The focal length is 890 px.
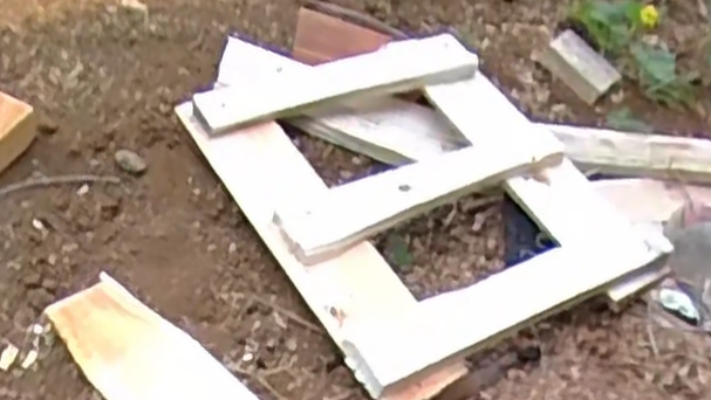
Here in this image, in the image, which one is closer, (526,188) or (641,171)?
(526,188)

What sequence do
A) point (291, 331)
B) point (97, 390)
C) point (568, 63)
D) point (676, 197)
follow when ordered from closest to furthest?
point (97, 390), point (291, 331), point (676, 197), point (568, 63)

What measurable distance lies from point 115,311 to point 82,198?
0.145 metres

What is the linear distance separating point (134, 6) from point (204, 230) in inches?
17.09

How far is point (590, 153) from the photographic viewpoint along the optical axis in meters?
1.077

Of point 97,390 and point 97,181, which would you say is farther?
point 97,181

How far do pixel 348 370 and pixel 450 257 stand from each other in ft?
0.726

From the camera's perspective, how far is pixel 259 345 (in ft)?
2.490

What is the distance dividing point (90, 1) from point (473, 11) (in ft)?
2.045

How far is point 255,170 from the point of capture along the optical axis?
0.863m

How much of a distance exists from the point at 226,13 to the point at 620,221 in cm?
57.4

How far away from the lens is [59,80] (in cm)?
94.0

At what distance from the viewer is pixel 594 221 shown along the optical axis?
0.923 metres

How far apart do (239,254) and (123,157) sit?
159mm

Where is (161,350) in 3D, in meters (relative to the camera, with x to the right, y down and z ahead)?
(-0.152, 0.118, 0.701)

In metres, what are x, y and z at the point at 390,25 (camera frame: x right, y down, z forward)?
(0.049, -0.245, 1.246)

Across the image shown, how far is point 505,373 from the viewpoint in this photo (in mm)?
811

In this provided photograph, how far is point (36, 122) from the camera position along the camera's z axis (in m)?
0.866

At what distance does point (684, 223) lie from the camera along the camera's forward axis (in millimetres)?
995

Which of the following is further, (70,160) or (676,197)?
(676,197)

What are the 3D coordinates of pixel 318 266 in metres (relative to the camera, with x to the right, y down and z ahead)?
(-0.034, 0.060, 0.817)

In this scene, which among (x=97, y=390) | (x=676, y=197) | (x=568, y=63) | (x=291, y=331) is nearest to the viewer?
(x=97, y=390)

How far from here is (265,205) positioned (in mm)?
837
